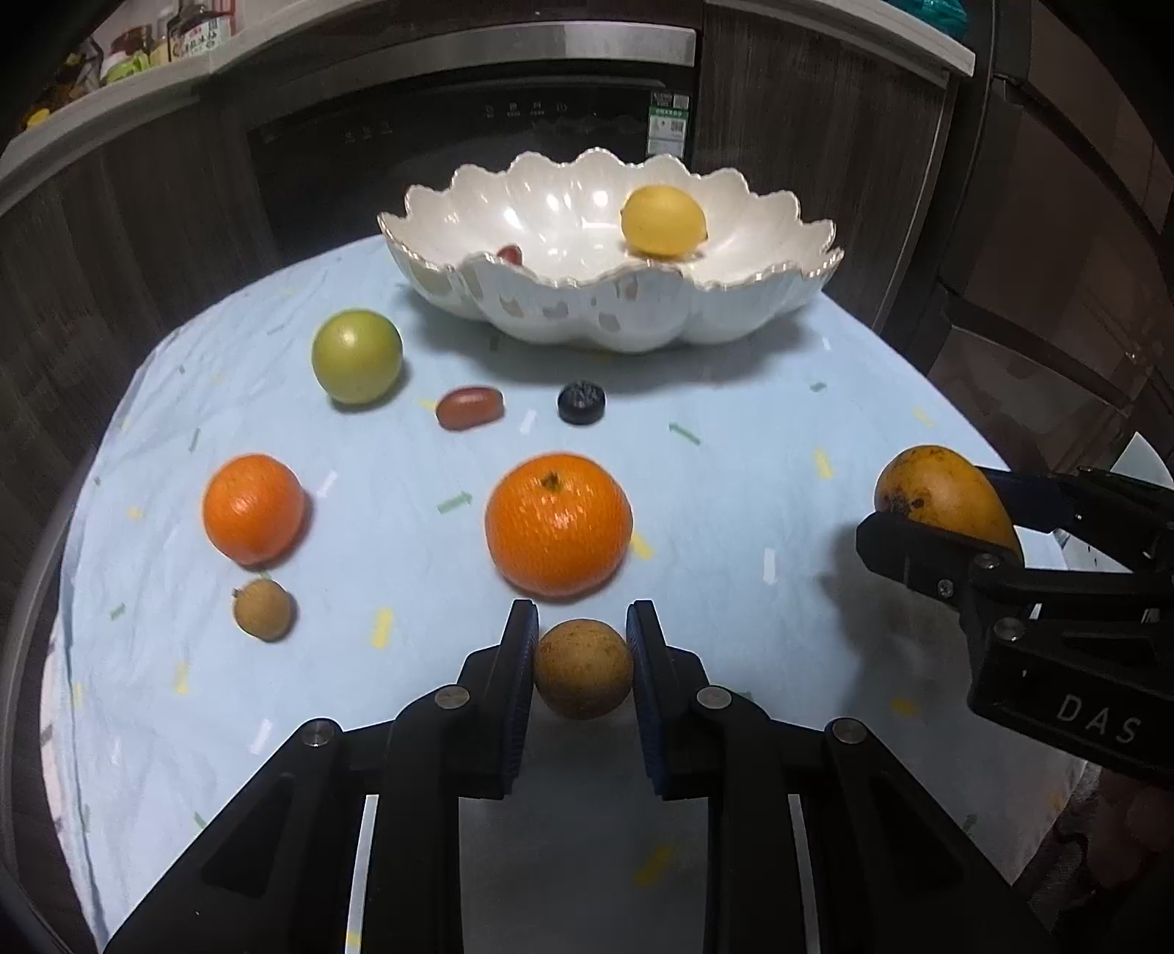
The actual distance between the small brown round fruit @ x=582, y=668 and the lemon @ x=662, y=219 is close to 11.4 inches.
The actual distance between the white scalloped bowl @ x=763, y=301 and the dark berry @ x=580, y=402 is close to 3.7 inches.
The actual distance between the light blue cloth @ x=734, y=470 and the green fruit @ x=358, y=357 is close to 7.0 inches.
